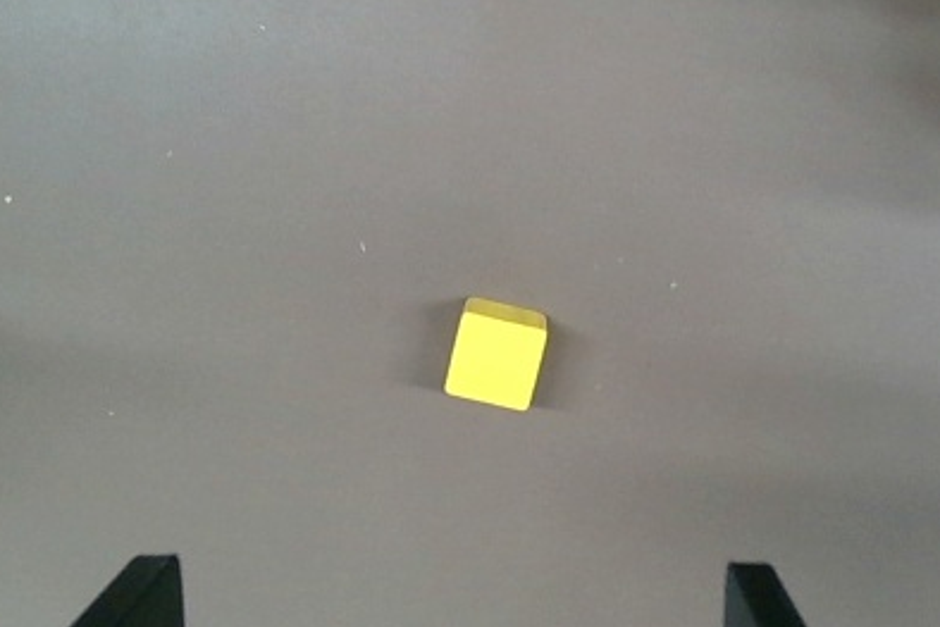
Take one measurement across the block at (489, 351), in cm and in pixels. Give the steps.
Physical size ≈ 5.3 cm
Endpoints: (451, 343), (541, 364)
Size in pixels = √((541 - 451)² + (364 - 343)²) = 92 px
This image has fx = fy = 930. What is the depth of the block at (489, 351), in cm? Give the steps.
Distance from the camera = focal length · physical size / size in pixels = 930 · 5.3 / 92 = 53.6 cm
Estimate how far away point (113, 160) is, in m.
0.561
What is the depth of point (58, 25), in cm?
54.9
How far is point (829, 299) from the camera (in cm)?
56.7
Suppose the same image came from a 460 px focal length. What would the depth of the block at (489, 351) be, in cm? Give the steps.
Distance from the camera = focal length · physical size / size in pixels = 460 · 5.3 / 92 = 26.5 cm
